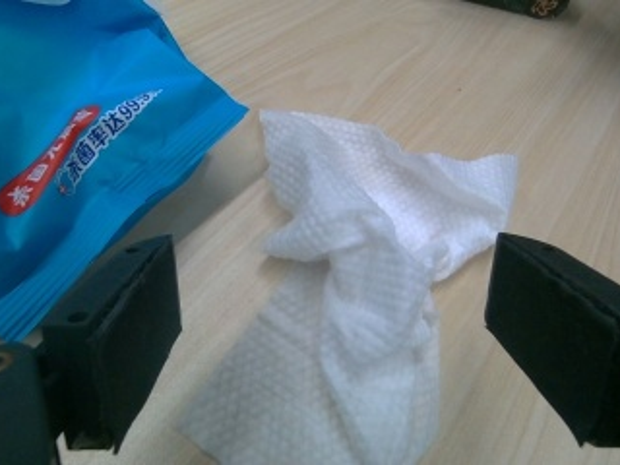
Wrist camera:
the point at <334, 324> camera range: 14 cm
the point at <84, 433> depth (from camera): 6 cm
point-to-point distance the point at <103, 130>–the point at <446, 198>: 14 cm
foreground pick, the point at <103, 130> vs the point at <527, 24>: the point at <103, 130>
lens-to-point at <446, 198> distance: 18 cm
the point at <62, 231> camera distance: 12 cm
